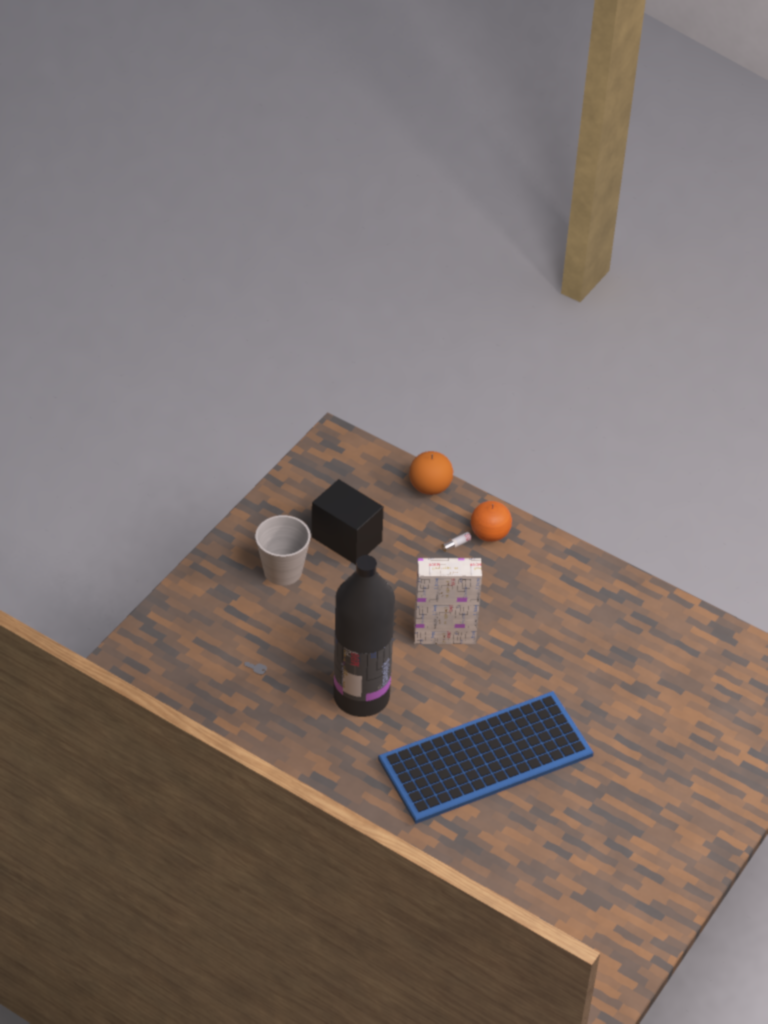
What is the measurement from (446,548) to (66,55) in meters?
2.404

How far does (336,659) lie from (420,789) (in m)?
0.234

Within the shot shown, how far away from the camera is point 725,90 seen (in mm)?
5724

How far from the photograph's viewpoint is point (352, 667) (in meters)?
3.527

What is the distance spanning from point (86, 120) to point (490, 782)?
8.530 ft

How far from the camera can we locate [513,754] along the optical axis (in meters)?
3.553

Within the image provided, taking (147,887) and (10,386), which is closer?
(147,887)

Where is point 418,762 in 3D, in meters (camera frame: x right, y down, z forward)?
(0.052, 0.377, 3.537)

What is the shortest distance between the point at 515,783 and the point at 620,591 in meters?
0.432

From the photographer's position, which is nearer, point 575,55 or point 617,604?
point 617,604

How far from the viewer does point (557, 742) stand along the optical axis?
3.570 m

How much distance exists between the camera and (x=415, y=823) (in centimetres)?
347.8

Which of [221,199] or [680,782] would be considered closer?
[680,782]

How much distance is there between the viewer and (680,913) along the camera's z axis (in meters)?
3.391

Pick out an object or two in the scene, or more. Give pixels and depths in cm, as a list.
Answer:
- cup [283, 548]: 381.2 cm
- box [447, 601]: 363.7 cm

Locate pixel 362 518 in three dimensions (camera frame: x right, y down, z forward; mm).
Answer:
(-35, 10, 3773)

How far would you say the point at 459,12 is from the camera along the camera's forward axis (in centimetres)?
590.7

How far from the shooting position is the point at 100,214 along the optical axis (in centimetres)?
534.7
